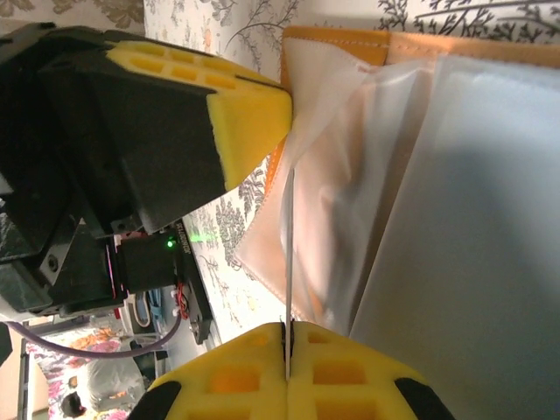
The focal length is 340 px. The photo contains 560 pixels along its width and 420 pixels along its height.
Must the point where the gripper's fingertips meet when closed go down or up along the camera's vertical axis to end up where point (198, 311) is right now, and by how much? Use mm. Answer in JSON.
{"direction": "down", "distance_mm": 65}

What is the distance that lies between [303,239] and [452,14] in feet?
0.302

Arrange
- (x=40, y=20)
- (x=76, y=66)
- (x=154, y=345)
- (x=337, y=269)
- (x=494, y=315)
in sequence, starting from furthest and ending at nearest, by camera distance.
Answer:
1. (x=40, y=20)
2. (x=154, y=345)
3. (x=337, y=269)
4. (x=76, y=66)
5. (x=494, y=315)

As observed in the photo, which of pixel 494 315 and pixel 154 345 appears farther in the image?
pixel 154 345

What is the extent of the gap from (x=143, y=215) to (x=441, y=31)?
0.105 m

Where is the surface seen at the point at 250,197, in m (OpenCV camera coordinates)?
(-0.018, -0.007, 0.195)

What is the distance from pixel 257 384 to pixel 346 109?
80mm

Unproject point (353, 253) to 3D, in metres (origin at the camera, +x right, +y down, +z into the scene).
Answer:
(0.024, 0.015, 0.116)

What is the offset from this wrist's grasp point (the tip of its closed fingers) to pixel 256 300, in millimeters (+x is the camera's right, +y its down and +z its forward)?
(-17, 20, 117)

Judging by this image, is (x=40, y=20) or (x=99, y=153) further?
(x=40, y=20)

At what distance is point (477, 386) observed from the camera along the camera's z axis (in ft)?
0.266

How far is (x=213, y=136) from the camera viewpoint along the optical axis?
0.109 m

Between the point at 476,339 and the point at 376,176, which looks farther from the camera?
the point at 376,176

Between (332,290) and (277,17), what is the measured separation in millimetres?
111

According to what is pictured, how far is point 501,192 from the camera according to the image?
0.229 ft

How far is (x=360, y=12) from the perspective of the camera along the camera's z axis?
0.098m

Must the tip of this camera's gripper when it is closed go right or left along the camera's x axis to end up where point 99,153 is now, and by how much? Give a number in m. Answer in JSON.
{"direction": "left", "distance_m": 0.060}

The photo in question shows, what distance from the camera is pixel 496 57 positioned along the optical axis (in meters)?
0.067

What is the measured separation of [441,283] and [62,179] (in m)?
0.117

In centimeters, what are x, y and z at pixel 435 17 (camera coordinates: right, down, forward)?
(3.5, -4.4, 7.7)

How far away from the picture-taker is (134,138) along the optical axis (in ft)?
0.340

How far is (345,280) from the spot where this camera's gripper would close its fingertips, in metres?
0.037

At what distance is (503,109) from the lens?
6.7cm

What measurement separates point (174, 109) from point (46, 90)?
0.114 ft

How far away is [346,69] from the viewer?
103 mm

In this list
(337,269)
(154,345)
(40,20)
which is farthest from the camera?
(40,20)

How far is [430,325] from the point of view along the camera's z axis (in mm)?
91
